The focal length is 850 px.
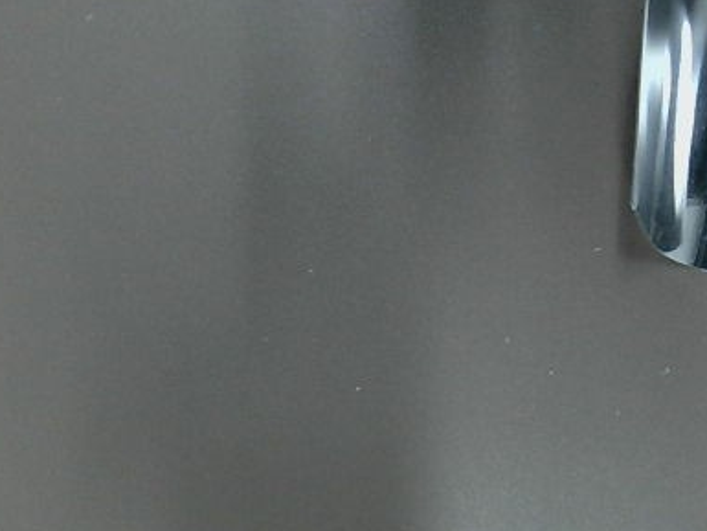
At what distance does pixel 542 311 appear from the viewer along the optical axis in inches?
11.33

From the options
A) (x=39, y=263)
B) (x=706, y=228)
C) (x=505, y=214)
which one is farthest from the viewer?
(x=39, y=263)

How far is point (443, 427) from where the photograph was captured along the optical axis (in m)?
0.293

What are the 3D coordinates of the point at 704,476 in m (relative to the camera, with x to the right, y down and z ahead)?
(0.121, 0.073, 0.280)

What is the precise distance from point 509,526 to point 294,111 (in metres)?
0.162

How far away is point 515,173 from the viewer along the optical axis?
0.289 metres

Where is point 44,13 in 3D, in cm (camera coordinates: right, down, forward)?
(-10.6, -8.7, 31.1)

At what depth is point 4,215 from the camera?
31.3 centimetres

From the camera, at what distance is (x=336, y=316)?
0.976 feet

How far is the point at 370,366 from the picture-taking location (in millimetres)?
296

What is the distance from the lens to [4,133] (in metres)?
0.313

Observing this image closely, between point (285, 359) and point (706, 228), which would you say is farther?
point (285, 359)

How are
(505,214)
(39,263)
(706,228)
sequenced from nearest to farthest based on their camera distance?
(706,228)
(505,214)
(39,263)

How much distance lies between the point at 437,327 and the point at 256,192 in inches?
3.10

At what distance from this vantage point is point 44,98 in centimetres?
31.1

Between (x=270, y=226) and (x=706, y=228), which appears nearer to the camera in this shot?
(x=706, y=228)

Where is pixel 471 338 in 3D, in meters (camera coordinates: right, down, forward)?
(0.041, 0.025, 0.291)

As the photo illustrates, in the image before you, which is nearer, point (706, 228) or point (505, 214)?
point (706, 228)

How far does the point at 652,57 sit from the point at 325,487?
0.181 m

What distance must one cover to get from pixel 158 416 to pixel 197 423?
0.014 meters

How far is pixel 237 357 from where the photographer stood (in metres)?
0.303

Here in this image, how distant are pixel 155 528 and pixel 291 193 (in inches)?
5.03

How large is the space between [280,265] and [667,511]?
16.0 centimetres
